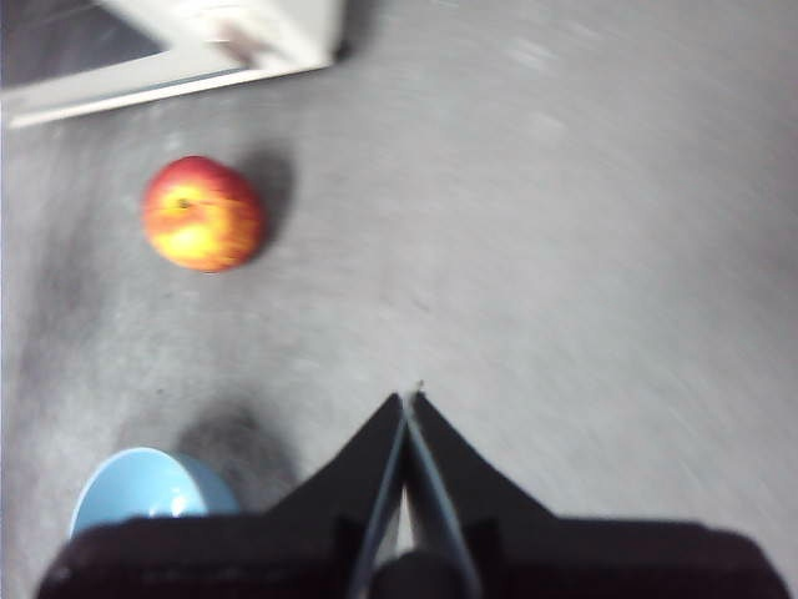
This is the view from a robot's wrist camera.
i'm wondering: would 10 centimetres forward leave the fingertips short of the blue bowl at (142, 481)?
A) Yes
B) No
A

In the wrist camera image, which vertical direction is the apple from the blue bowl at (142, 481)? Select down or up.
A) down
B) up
B

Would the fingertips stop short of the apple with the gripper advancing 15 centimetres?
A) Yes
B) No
A

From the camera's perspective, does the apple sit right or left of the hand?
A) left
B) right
A

